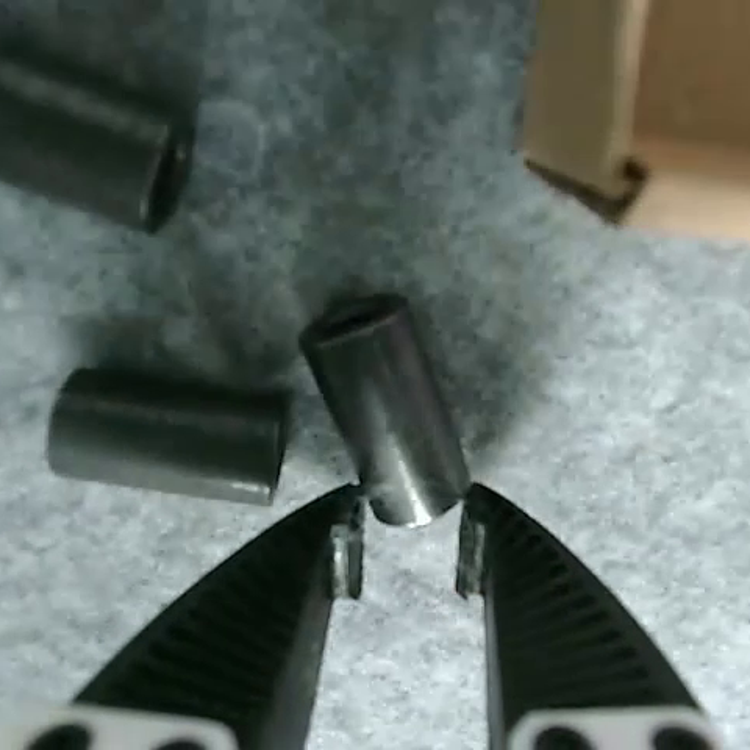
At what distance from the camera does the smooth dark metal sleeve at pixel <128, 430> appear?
Around 10.8 centimetres

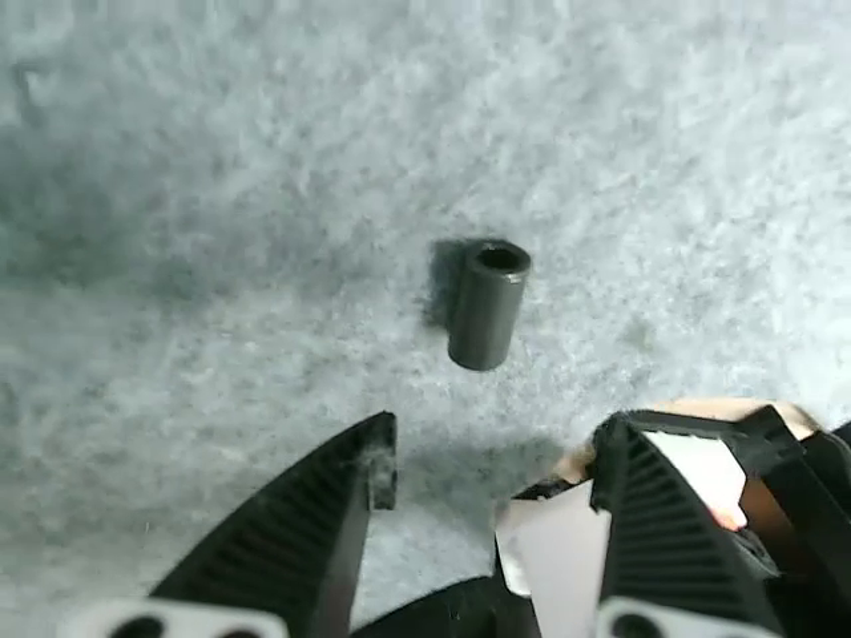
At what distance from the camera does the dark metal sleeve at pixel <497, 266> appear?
Around 15.6 centimetres

